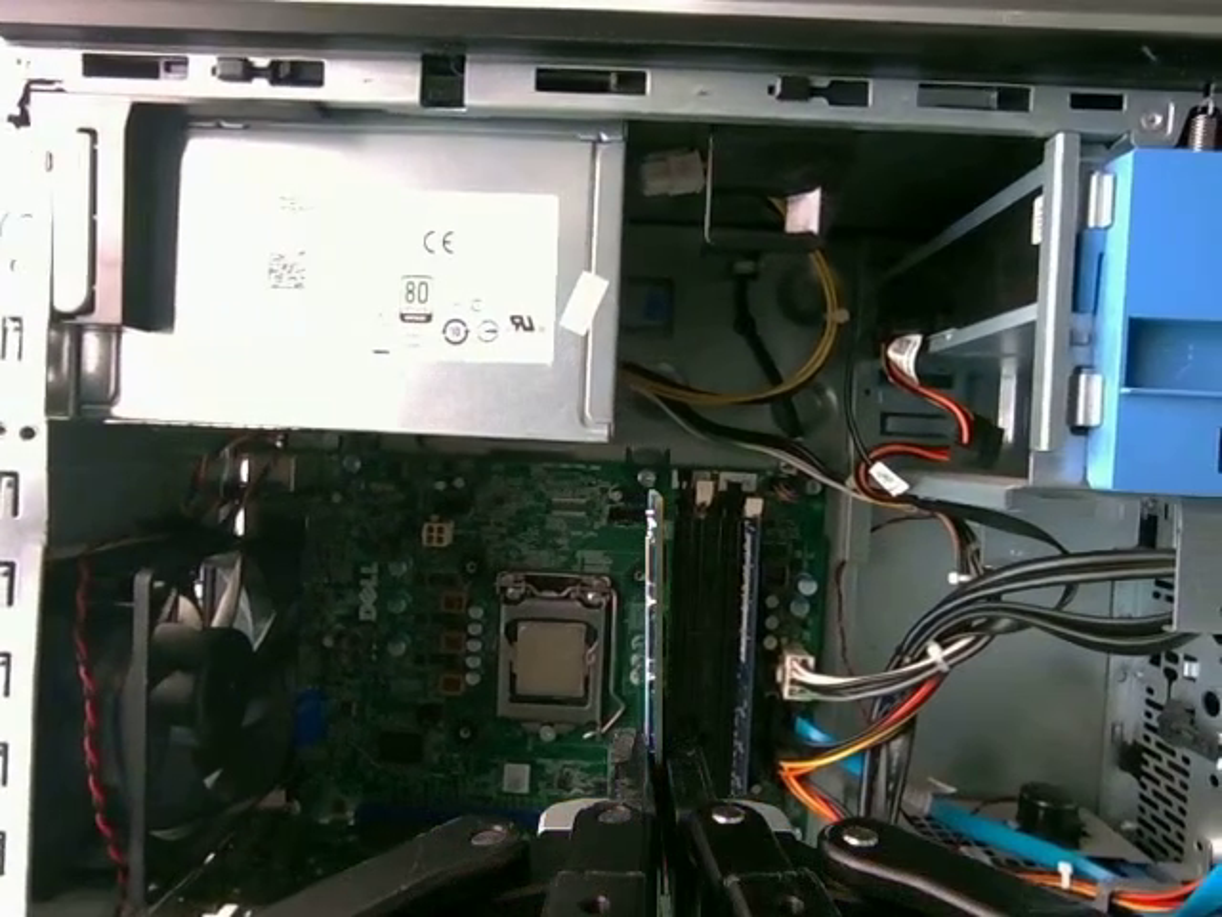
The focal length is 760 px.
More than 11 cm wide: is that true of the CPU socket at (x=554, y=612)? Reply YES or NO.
NO
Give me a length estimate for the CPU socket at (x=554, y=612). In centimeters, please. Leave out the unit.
6.6
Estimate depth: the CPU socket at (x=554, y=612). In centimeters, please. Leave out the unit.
33.2
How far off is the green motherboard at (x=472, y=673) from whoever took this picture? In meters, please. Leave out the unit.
0.331
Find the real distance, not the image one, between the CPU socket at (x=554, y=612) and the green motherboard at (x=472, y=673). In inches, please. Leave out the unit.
1.8
